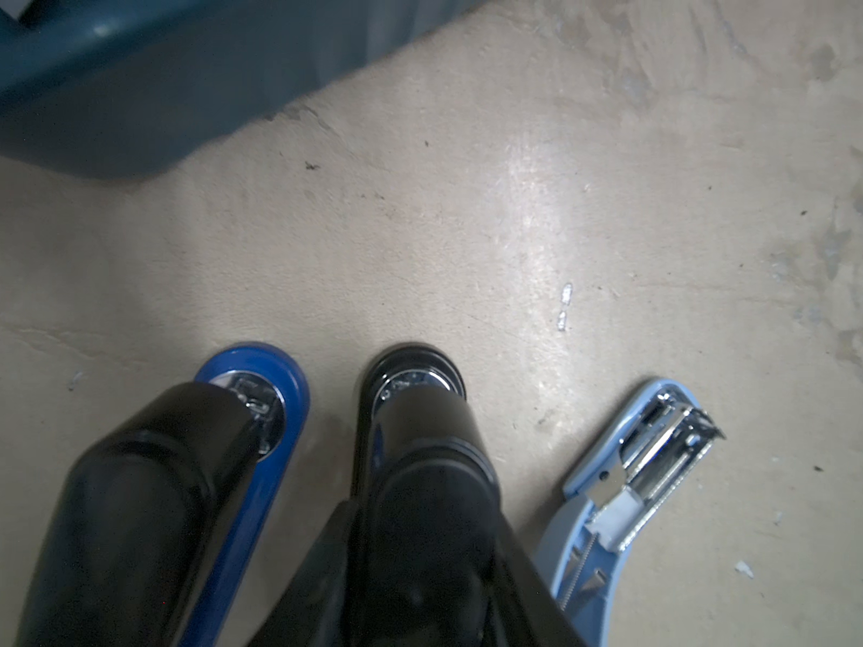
If a plan requires the light-blue stapler at pixel [643, 470] to be right of the gripper in the camera view, is that requirement met? Answer: yes
Which sideways nudge to the black stapler at pixel [411, 365] is the risky one with the light-blue stapler at pixel [643, 470] nearby, right or left from the camera's view? Answer: right
